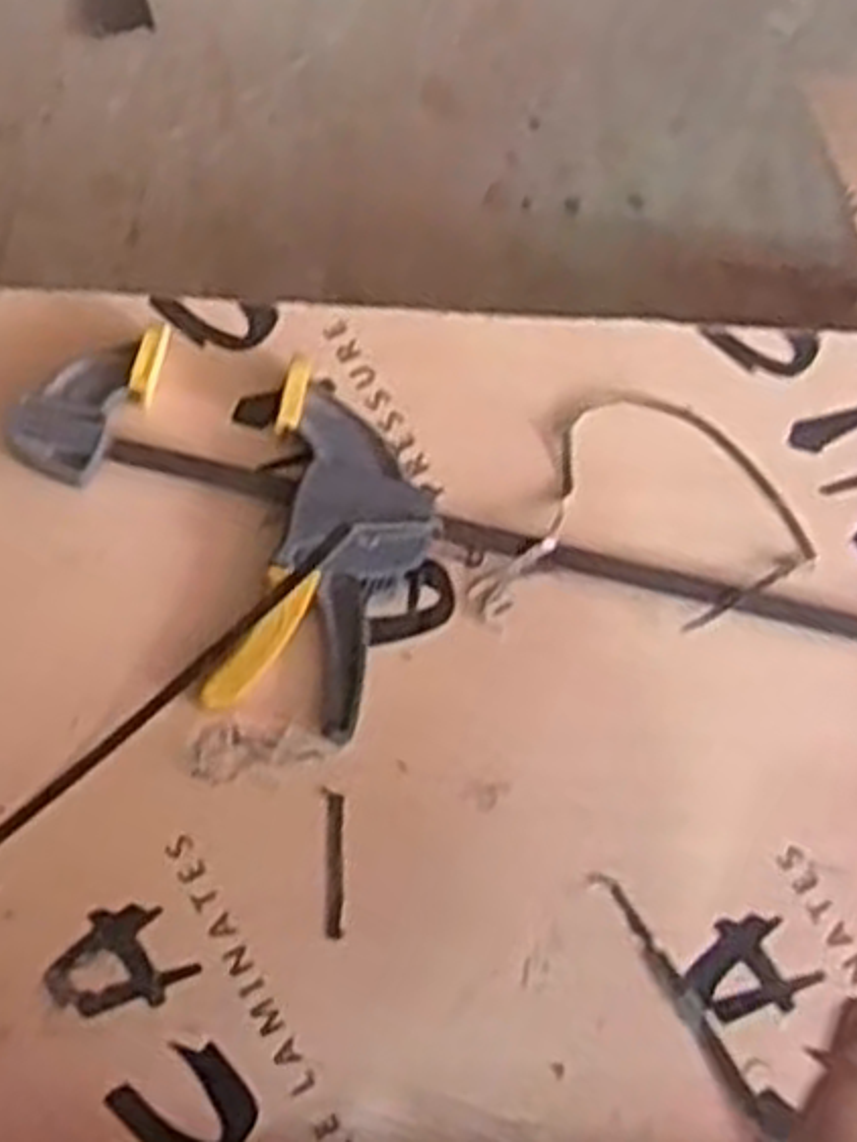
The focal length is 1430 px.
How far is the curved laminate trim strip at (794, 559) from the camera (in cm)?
72.4
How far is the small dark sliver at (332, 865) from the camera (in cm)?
67.2
